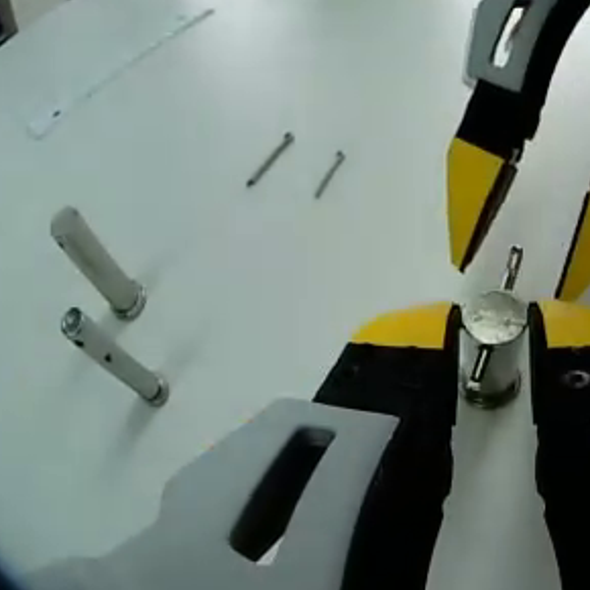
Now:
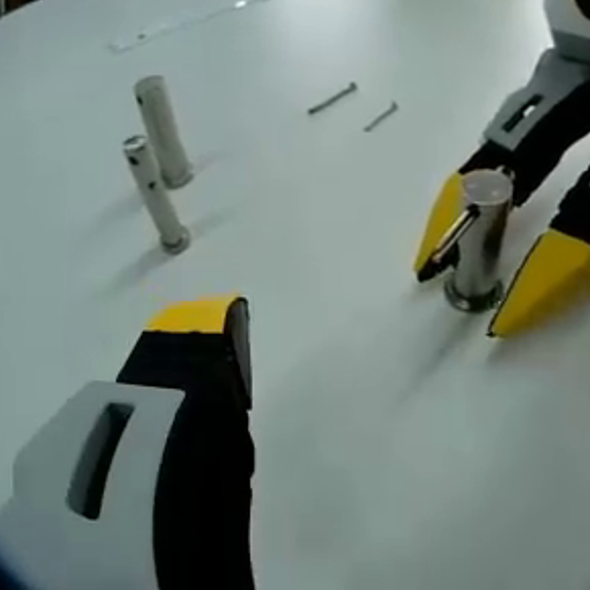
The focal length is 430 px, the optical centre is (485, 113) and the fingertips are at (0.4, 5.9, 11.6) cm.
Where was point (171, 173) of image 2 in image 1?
[121, 303]
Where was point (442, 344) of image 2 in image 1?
[476, 444]
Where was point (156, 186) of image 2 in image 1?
[112, 353]
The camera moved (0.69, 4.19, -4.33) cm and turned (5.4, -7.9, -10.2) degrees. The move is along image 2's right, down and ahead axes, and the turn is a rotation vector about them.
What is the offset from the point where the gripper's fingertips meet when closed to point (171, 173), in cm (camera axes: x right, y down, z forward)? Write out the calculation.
Match in image 1: (121, 303)
Lens distortion: too large to triangulate
Depth ~ 20.2 cm
Right of the camera ~ -18.5 cm
Down from the camera ~ 3.6 cm
Offset = (right, down, depth) - fingertips = (-18.5, 3.6, 20.2) - (0.4, 5.9, 11.6) = (-18.9, -2.3, 8.6) cm
Between the fingers? no
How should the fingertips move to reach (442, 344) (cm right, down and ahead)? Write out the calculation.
Match in image 1: (476, 444)
Lens distortion: too large to triangulate
Depth ~ 15.9 cm
Right of the camera ~ -1.8 cm
Down from the camera ~ 9.6 cm
Offset = (right, down, depth) - fingertips = (-1.8, 9.6, 15.9) - (0.4, 5.9, 11.6) = (-2.2, 3.7, 4.3) cm
Between the fingers? no
